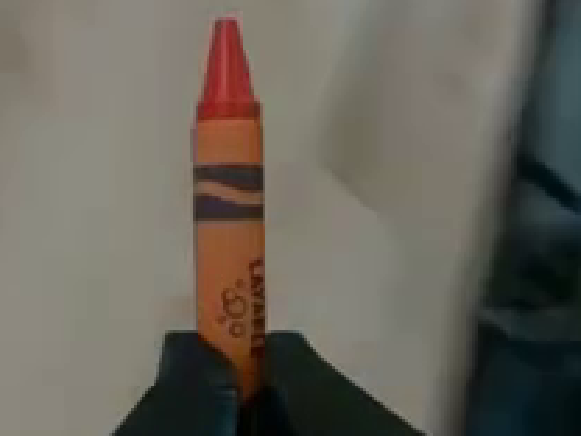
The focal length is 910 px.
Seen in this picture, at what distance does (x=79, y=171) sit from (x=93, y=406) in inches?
2.73

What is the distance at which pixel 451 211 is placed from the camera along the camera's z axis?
38.7 centimetres

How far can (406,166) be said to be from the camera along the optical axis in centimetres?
37.3

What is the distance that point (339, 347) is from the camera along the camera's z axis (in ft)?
1.084

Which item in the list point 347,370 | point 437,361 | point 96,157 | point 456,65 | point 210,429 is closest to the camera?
point 210,429

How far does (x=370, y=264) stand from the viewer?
13.71 inches

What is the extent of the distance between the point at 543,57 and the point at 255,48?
0.606 ft

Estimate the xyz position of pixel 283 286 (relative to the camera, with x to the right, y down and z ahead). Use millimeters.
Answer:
(-3, 24, 316)

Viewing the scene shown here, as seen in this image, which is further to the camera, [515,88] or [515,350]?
[515,88]

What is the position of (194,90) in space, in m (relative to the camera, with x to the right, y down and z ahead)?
(-0.033, -0.042, 0.302)

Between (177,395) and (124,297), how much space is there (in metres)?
0.190

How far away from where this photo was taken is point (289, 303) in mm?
316

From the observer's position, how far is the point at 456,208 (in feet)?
1.282

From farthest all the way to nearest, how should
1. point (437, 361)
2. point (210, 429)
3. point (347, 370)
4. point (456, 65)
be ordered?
point (456, 65), point (437, 361), point (347, 370), point (210, 429)

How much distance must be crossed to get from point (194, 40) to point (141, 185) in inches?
2.25

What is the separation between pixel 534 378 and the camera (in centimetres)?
37.8

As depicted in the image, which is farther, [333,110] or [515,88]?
[515,88]

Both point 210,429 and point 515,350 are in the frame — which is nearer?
point 210,429

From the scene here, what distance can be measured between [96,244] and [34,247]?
21mm

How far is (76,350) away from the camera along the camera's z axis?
0.838 ft

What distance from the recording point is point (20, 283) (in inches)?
9.71

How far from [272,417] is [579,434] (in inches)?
12.41

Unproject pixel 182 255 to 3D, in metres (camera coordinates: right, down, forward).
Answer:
(-0.035, 0.012, 0.288)
